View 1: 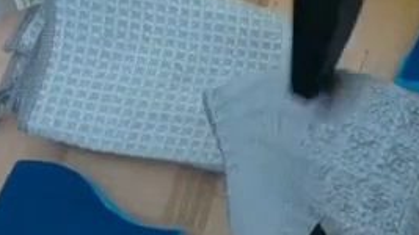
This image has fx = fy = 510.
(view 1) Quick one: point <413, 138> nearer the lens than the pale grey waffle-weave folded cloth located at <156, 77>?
Yes.

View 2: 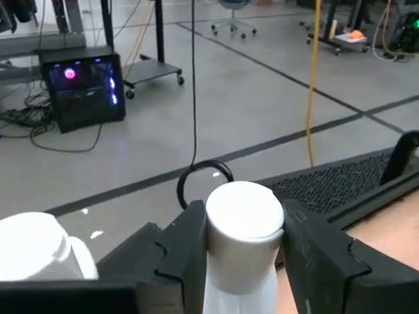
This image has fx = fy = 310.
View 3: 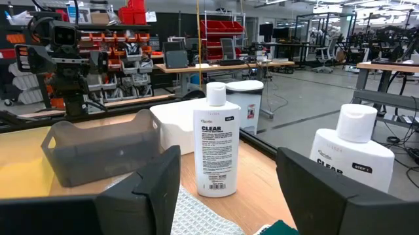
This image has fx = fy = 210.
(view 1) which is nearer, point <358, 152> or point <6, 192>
Point <358, 152>.

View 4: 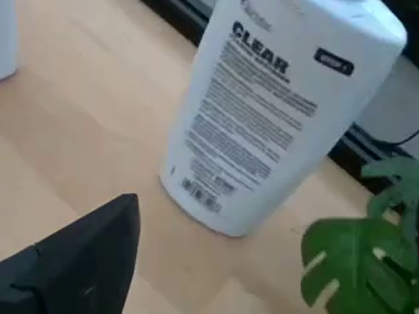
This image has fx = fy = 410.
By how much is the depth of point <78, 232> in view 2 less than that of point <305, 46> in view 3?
3982 mm.

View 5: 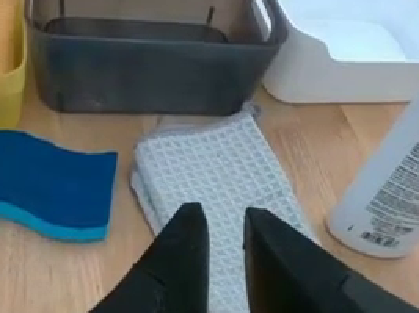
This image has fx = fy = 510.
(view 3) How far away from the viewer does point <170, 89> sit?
4442 mm.

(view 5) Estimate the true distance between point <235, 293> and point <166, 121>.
163 mm.

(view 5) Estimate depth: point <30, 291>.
302 mm.

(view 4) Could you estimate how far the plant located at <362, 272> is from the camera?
161 mm.

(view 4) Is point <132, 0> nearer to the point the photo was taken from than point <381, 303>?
No.

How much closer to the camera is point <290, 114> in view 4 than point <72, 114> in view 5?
240 mm.

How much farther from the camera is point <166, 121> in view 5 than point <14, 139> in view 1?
74 mm.

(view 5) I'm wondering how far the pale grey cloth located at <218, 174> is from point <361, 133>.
166 mm.

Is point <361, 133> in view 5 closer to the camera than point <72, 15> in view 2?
Yes.

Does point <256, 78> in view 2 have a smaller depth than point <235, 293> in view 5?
No.

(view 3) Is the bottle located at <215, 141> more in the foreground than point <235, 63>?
Yes.

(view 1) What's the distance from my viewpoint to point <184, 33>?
321 mm.

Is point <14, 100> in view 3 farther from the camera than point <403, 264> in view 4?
Yes.

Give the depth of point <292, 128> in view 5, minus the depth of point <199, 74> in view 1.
126 mm.

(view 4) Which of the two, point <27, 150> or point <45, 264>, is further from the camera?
Point <27, 150>.

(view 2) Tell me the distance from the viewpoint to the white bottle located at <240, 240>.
94 mm.

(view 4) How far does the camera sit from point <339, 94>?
143 mm.

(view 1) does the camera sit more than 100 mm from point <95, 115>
Yes.

